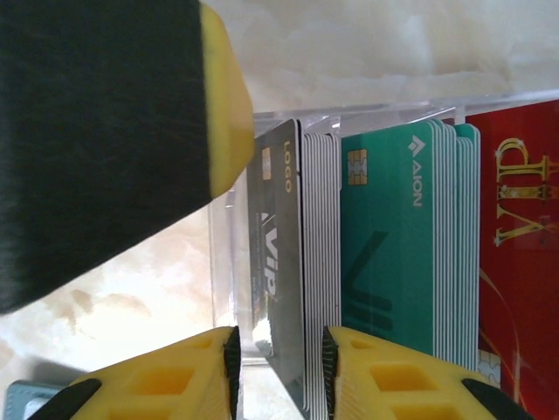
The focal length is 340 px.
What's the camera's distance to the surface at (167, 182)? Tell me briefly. The camera is 2.3 in from the surface at (167, 182).
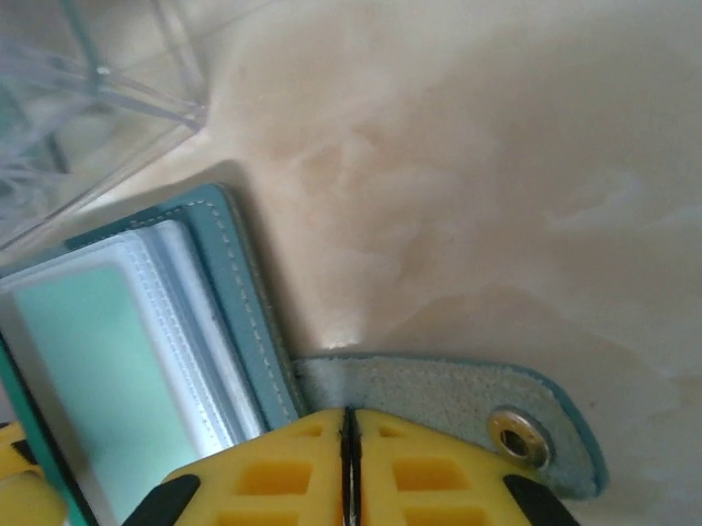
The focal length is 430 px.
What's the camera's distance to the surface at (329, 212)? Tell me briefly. The camera is 3.2 in from the surface at (329, 212).
